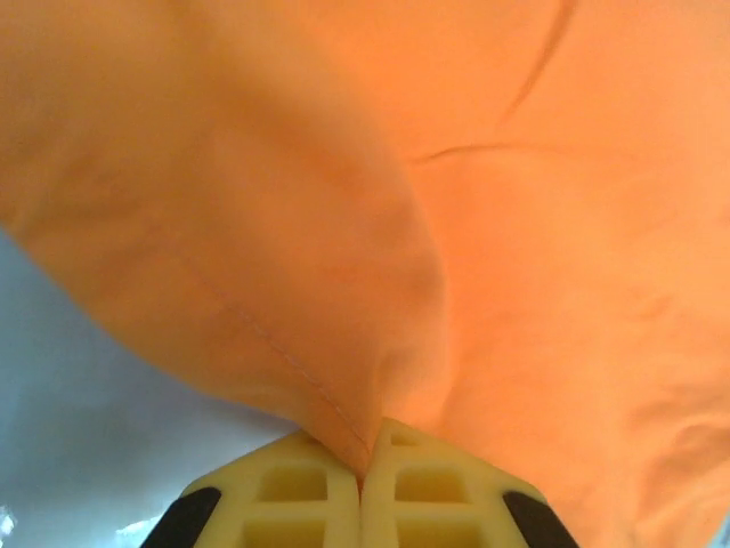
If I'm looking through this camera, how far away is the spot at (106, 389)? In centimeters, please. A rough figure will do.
approx. 10 cm
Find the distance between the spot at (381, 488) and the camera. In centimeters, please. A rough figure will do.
approx. 6 cm
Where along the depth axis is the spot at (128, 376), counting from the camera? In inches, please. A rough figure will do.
approx. 4 in
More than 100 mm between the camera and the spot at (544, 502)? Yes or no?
no
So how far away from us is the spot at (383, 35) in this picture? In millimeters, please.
approx. 108 mm
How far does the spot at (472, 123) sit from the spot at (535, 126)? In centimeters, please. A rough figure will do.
approx. 2 cm
